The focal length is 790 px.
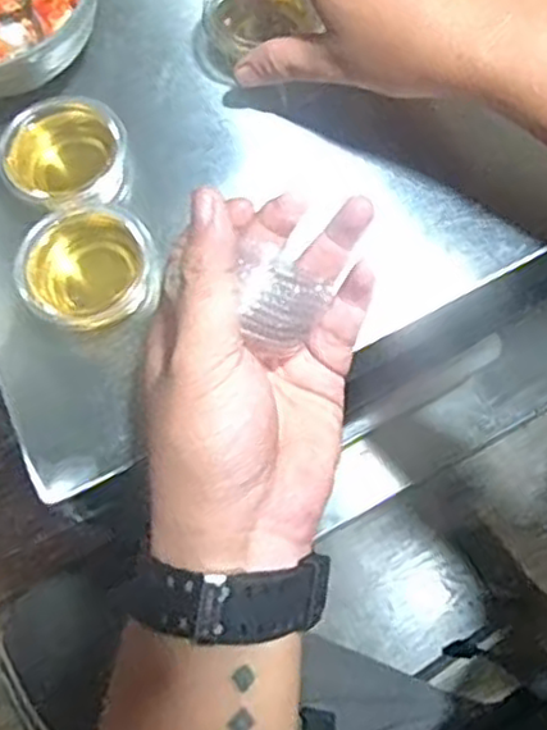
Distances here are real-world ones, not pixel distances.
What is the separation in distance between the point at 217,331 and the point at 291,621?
115 millimetres

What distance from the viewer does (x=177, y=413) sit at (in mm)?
291

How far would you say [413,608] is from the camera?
1.124 metres

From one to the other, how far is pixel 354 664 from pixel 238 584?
14.41 inches

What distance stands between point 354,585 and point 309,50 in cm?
89.2

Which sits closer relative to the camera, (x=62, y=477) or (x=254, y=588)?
(x=254, y=588)

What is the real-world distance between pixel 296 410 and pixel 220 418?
0.160 ft

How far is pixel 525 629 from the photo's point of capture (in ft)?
3.673

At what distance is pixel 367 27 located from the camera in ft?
1.046

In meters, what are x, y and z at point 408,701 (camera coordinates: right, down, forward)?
(0.103, 0.244, 0.616)

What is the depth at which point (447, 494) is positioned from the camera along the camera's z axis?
3.807 feet

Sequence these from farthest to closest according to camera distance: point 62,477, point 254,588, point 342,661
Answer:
point 342,661 > point 62,477 > point 254,588

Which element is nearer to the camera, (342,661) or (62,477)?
(62,477)

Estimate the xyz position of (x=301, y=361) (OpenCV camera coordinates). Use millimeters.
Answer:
(13, -2, 345)

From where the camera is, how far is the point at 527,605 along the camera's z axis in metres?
1.129

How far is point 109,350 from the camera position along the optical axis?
0.392m

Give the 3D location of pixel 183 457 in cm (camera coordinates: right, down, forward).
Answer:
(-3.0, 3.2, 29.4)

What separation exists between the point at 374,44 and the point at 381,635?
93.2 cm

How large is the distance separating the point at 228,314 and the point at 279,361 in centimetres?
6.2

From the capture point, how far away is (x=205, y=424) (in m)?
0.289

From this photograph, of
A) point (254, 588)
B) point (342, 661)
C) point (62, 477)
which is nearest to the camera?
point (254, 588)

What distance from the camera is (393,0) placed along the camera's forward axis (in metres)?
0.311
